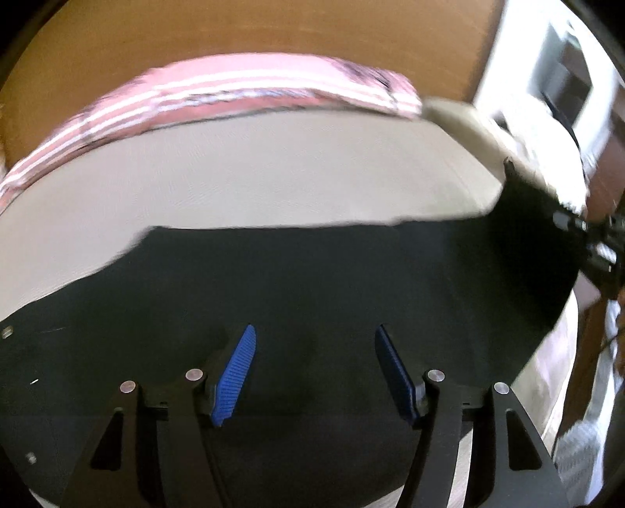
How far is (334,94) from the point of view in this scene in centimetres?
34.9

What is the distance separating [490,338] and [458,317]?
1.65 inches

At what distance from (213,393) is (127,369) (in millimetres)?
114

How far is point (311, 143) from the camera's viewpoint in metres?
0.300

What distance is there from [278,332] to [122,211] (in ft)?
0.677

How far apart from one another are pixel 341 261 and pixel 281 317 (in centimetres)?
6.9

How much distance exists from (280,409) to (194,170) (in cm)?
25.2

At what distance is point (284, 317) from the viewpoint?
0.164 metres

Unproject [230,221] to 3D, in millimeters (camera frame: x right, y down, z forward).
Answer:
(-74, -38, 204)

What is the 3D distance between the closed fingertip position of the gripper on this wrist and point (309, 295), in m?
0.047

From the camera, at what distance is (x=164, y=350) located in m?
0.133

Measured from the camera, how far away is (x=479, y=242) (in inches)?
9.63

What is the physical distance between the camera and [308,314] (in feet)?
0.551

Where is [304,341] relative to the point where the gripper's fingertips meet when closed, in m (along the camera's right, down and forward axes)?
(-0.006, 0.018, 0.026)

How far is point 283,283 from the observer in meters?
0.178

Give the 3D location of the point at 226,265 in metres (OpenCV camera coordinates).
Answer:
(-0.066, 0.001, 0.175)

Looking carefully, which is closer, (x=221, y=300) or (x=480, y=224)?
(x=221, y=300)

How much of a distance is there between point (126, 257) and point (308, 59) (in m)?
0.432

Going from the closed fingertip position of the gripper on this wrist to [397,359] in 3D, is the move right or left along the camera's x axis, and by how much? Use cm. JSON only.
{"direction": "right", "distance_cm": 3.3}

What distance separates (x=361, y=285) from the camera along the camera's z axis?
0.188 meters

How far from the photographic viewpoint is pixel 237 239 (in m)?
0.189

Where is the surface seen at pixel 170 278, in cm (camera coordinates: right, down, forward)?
(-10.8, 1.1, 15.9)

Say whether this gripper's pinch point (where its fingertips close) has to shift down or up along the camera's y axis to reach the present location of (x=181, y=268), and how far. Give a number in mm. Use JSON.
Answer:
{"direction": "up", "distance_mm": 31}

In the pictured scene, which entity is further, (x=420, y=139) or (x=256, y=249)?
(x=420, y=139)

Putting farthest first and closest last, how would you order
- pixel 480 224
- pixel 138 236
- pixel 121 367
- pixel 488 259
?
pixel 480 224 → pixel 488 259 → pixel 138 236 → pixel 121 367

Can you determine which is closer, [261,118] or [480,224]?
[480,224]

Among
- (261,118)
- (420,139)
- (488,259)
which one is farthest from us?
(420,139)
